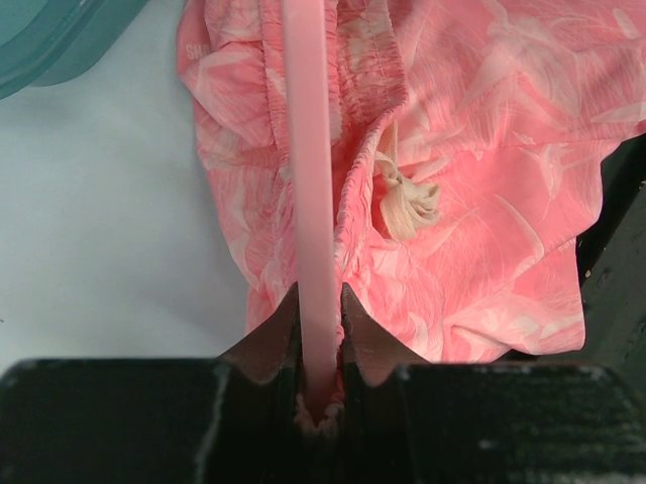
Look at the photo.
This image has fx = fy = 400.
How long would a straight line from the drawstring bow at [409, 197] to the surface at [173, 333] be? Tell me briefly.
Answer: About 17.9 cm, straight-line.
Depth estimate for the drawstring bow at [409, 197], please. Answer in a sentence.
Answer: That's 22.5 cm.
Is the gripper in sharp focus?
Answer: No, the gripper at the bottom of the photo looks blurry.
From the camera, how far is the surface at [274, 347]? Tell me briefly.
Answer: Around 8.5 cm.
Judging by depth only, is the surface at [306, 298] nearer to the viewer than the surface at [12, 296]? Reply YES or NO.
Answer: YES.
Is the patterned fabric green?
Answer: No, it's pink.
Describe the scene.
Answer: A dark gripper reaches in from the bottom, with its two fingertips at a pink patterned garment that has a gathered waistband and a beige knotted cord. A pink strip runs down the middle of the view to the gripper. The garment lies on a pale surface, with a teal curved object at the top left and a dark area on the right.
